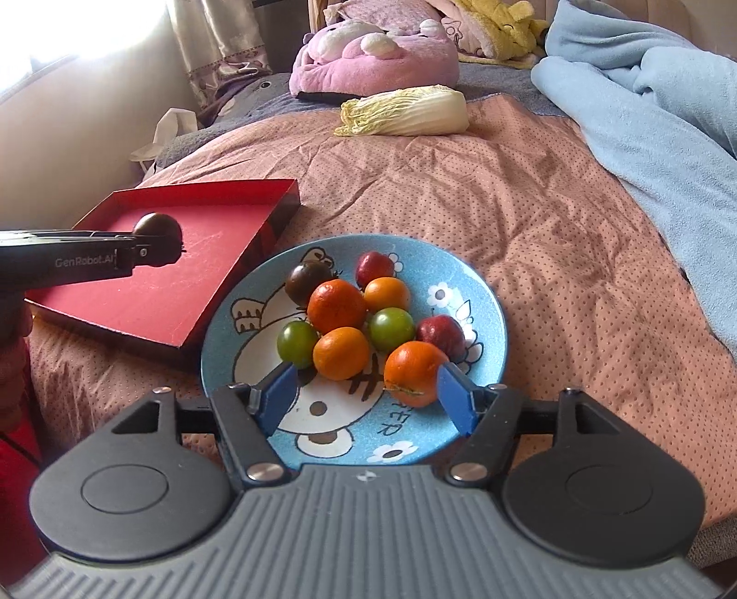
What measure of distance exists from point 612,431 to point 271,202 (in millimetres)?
392

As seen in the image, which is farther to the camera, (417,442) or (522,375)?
(522,375)

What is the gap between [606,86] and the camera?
1.119ft

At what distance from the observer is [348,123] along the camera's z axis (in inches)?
20.03

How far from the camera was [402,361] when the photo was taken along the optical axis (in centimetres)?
18.6

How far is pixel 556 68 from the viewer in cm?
47.7

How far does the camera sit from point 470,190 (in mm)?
345

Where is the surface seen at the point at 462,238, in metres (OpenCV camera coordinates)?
(0.083, -0.043, 0.293)

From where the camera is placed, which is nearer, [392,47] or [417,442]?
[417,442]

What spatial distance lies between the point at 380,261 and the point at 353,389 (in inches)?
3.98

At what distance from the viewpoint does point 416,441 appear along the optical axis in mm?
172

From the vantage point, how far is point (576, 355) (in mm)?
205

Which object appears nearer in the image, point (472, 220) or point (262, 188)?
point (472, 220)

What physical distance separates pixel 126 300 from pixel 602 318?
0.427 meters

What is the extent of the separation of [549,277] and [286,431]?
0.717 ft

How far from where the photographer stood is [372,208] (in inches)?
14.11

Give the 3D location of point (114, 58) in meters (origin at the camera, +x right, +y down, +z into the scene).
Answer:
(-1.065, -0.967, 0.899)

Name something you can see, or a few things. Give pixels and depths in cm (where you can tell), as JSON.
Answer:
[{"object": "blue plate", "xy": [484, 295], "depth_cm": 23.0}, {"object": "orange fruit", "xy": [412, 373], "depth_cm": 18.1}, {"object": "pink dotted bedspread", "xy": [530, 208], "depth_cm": 31.2}, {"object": "pink plush toy", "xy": [373, 58], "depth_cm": 52.7}, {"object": "light blue blanket", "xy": [645, 92]}, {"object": "napa cabbage", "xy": [406, 113], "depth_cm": 45.4}]
